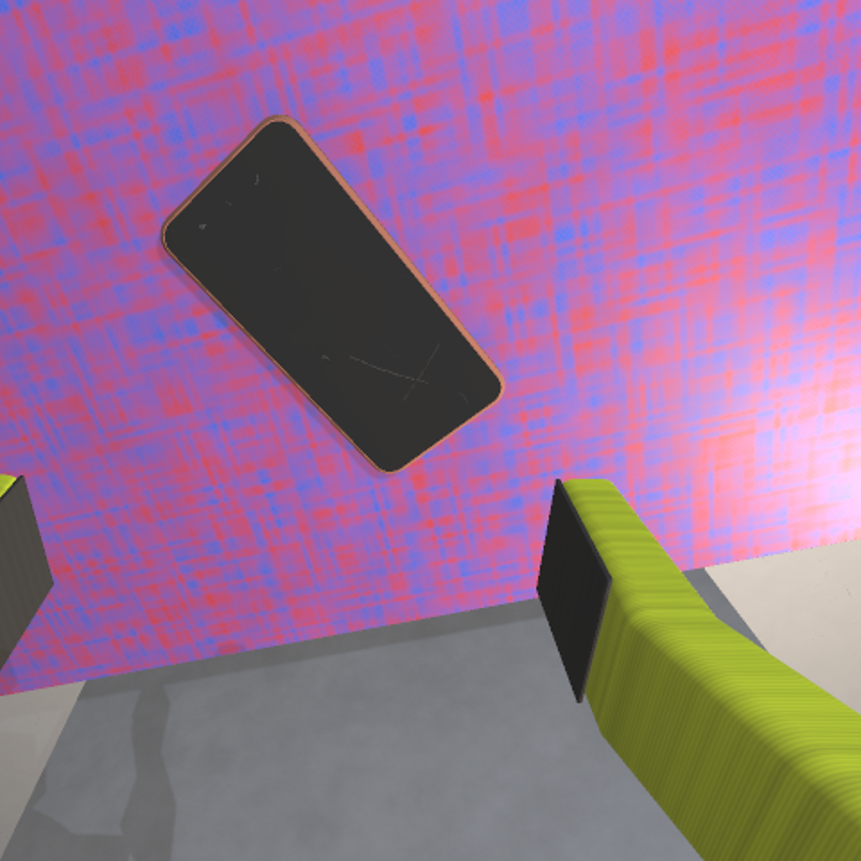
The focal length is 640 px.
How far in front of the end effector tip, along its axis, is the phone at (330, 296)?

Approx. 0.162 meters.

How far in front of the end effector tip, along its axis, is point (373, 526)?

Approx. 0.168 meters.

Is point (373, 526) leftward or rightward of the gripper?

Should be right.

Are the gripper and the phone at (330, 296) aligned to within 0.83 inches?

Yes

